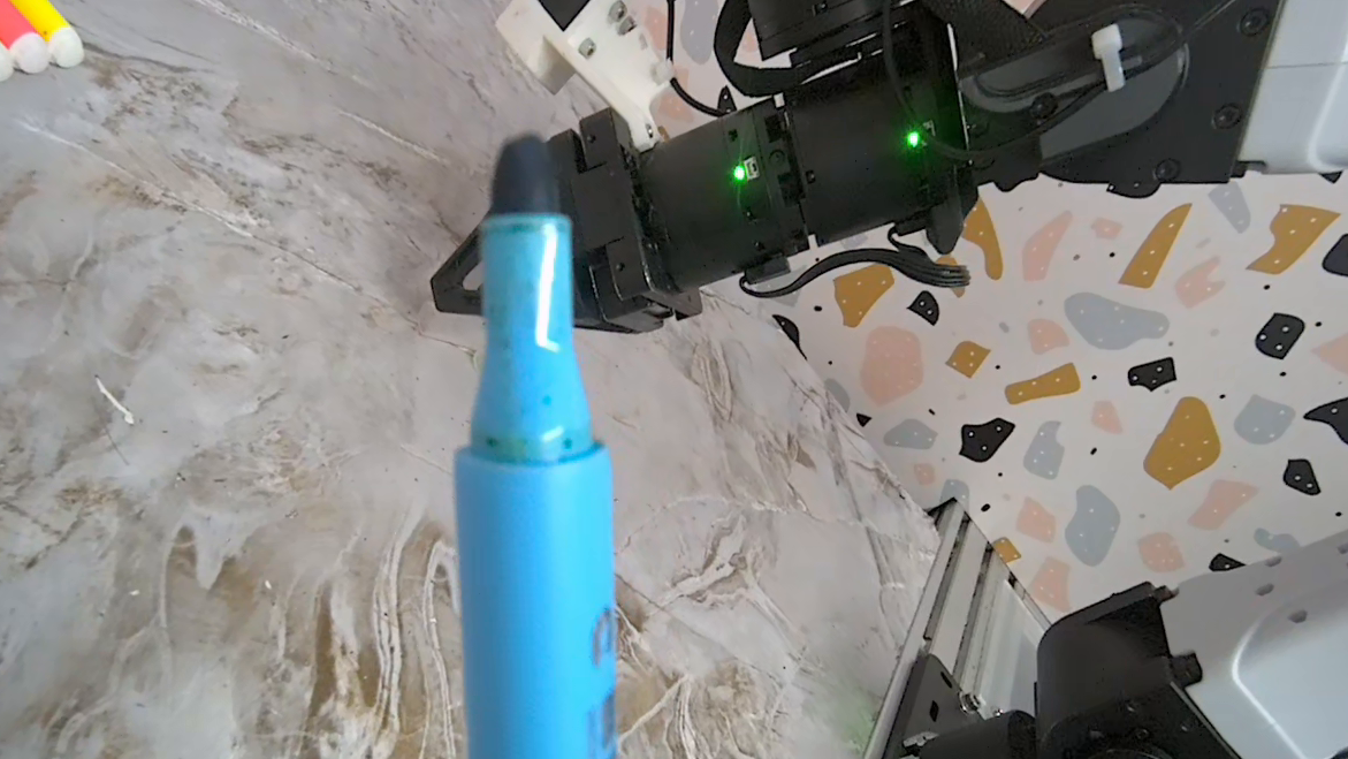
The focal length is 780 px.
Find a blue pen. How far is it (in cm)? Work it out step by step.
Location: (515, 608)
Endpoints: (462, 631), (615, 626)
Apparent size = √((615 - 462)² + (631 - 626)²) = 153 px
Physical size ≈ 1.2 cm
Distance = focal length × physical size / apparent size = 780 × 1.2 / 153 = 6.1 cm
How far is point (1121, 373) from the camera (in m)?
0.581
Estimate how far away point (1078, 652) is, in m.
0.351
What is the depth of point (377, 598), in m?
0.284
